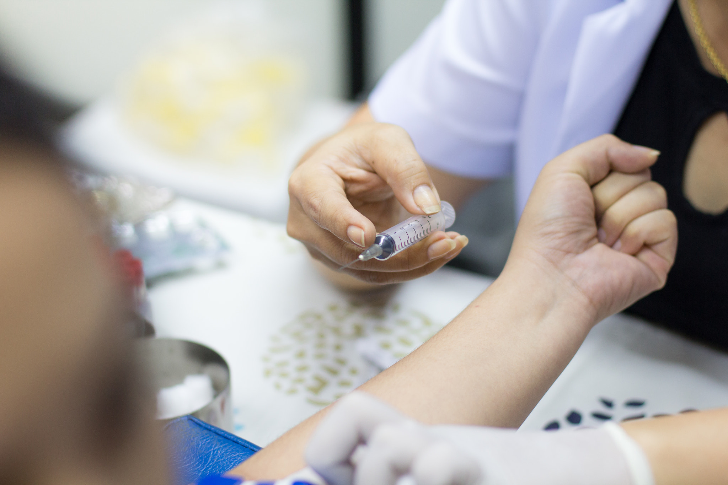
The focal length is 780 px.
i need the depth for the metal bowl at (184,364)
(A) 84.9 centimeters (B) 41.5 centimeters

(B) 41.5 centimeters

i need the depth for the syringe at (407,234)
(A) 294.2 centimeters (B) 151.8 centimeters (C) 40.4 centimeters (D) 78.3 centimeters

(C) 40.4 centimeters

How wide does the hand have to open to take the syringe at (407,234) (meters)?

0.012 meters

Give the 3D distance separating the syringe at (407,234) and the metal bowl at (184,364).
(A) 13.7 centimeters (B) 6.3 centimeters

(A) 13.7 centimeters

